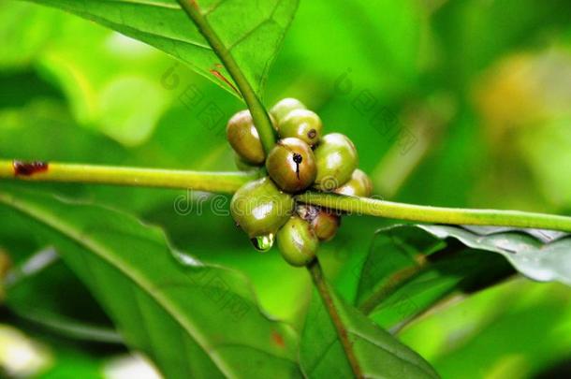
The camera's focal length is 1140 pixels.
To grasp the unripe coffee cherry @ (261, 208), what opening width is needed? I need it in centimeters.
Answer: 1.2 cm
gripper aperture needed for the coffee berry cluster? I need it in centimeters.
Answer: 3.1 cm
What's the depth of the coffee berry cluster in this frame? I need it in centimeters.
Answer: 24.9 cm
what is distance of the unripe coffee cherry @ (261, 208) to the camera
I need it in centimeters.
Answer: 25.2 cm
